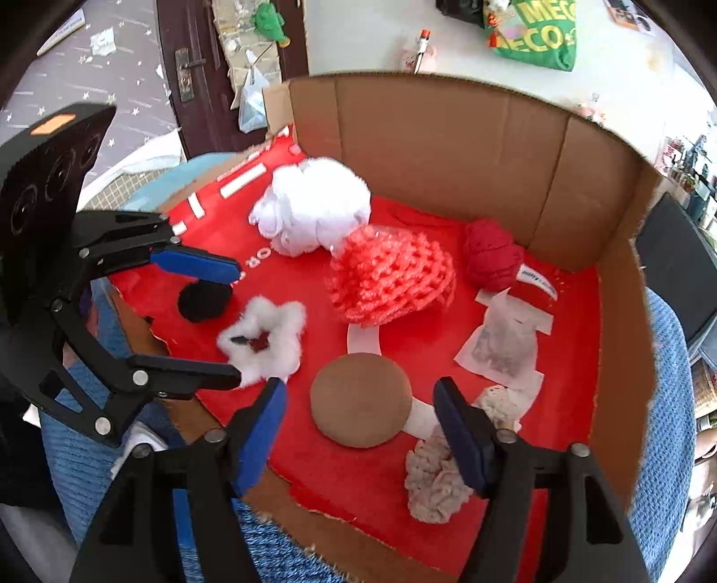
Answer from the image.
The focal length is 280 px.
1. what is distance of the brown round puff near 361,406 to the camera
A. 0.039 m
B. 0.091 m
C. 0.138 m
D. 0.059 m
C.
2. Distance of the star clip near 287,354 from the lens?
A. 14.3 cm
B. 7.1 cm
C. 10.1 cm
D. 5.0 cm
A.
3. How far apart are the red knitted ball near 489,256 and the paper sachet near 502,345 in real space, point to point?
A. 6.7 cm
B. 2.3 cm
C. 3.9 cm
A.
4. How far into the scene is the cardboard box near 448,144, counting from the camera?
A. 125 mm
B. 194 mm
B.
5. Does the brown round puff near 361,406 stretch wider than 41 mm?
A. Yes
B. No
A.
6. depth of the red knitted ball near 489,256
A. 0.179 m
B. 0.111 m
A.
